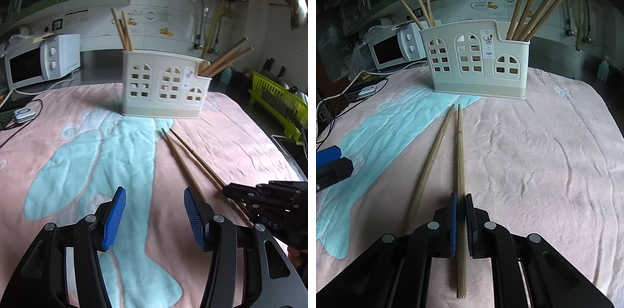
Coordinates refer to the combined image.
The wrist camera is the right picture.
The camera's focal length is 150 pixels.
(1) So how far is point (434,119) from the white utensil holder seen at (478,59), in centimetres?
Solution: 12.8 cm
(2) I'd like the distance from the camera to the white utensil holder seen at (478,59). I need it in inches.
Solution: 8.2 in
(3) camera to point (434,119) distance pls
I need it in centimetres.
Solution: 21.8 cm
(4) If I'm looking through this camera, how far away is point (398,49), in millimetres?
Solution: 613 mm
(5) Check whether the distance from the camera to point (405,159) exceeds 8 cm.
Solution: yep
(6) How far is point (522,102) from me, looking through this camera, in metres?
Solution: 0.232 m
